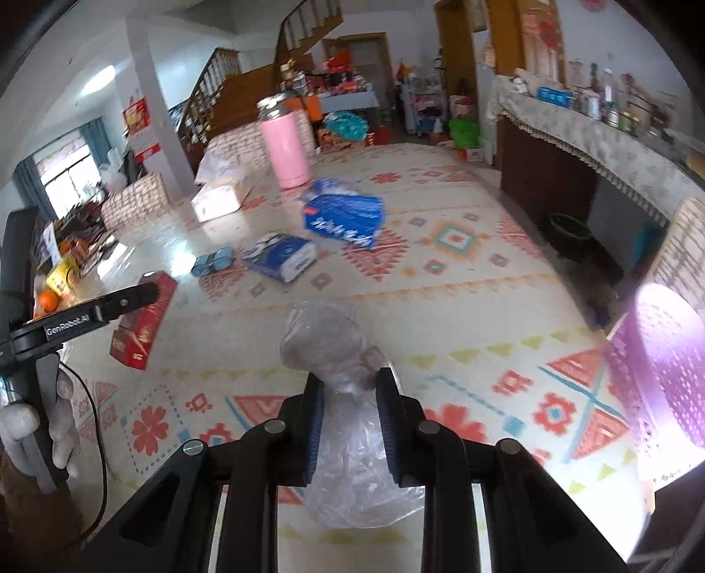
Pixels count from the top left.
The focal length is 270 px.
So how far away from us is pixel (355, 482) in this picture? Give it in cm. 10.2 centimetres
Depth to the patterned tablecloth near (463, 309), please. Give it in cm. 21.6 centimetres
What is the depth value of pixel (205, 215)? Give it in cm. 45.5 centimetres
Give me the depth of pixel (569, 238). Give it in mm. 974 millimetres
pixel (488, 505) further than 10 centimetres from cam no
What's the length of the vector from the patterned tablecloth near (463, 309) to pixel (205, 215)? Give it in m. 0.479 metres
